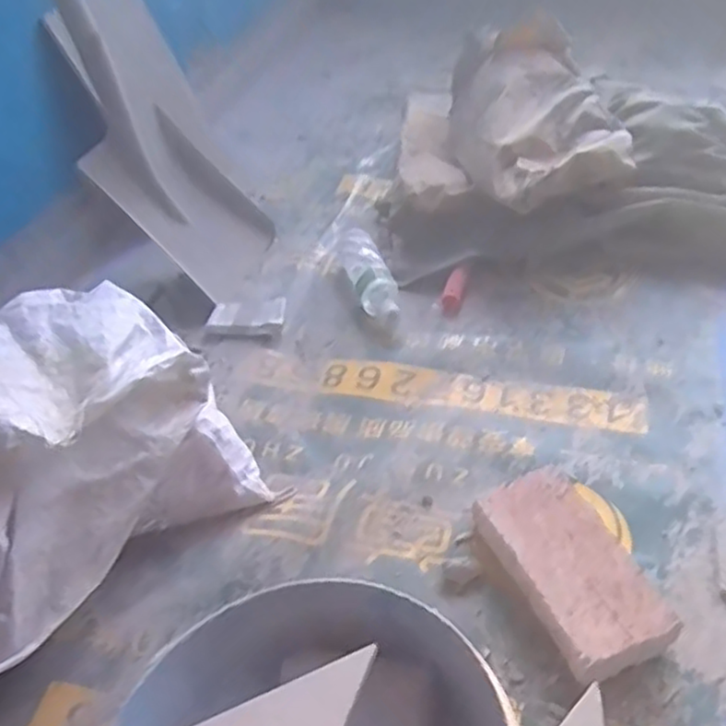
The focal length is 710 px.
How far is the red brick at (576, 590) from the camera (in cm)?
71.2
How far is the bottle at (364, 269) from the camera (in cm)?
107.6
